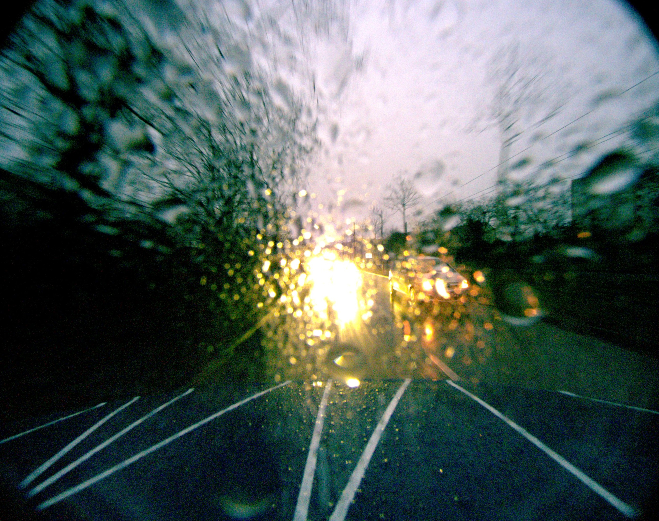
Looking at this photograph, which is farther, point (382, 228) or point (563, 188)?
point (563, 188)

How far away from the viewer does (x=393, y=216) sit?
19093 mm

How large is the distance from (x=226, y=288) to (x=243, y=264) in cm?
620

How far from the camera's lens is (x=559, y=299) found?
26.1 feet

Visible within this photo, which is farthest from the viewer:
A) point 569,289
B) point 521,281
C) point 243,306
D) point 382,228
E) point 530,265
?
point 530,265

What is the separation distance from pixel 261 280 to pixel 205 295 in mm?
5637

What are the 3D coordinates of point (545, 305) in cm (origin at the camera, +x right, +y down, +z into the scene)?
(641, 125, 690)

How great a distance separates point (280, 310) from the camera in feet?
26.1

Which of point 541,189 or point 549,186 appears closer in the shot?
point 549,186

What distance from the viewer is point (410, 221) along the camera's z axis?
39016 millimetres

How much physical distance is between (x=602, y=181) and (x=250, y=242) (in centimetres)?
9877

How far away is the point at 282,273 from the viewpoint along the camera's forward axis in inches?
769

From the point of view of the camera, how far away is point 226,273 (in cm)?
1054

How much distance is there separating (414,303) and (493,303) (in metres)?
2.36

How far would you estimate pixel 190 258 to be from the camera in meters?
9.81

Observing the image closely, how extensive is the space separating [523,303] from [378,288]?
21.9 feet

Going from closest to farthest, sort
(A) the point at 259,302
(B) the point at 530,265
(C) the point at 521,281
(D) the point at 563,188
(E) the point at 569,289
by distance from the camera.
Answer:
(A) the point at 259,302
(E) the point at 569,289
(C) the point at 521,281
(B) the point at 530,265
(D) the point at 563,188

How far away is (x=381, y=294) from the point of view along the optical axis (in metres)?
10.7

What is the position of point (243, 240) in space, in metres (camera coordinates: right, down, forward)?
(-6.52, -1.71, 17.35)

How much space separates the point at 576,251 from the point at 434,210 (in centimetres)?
1546

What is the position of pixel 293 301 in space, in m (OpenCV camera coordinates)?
(-1.58, 1.63, 9.72)

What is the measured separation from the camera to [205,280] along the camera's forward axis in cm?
818

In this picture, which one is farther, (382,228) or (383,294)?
(382,228)
